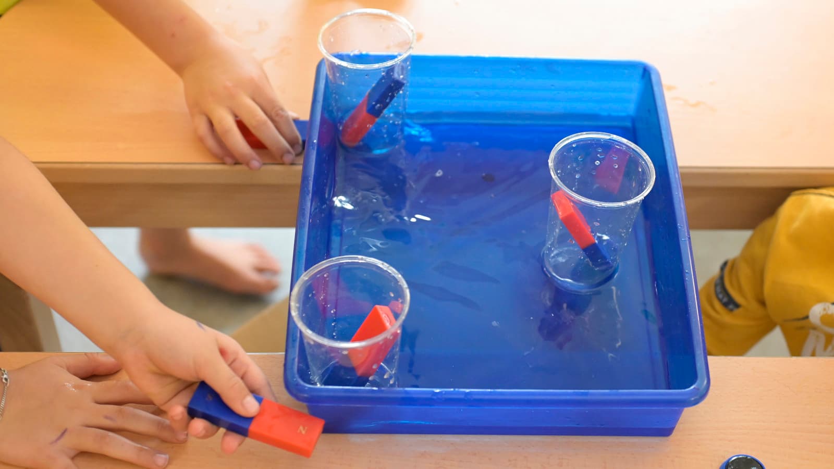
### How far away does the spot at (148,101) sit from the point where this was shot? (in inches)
32.4 inches.

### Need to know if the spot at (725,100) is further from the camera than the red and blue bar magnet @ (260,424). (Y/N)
Y.

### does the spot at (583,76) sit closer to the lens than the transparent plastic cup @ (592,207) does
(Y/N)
N.

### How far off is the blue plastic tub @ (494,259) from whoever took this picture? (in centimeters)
71.3 centimeters.

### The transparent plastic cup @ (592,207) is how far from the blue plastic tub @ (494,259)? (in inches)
3.2 inches.

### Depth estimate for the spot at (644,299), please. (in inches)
27.1 inches.

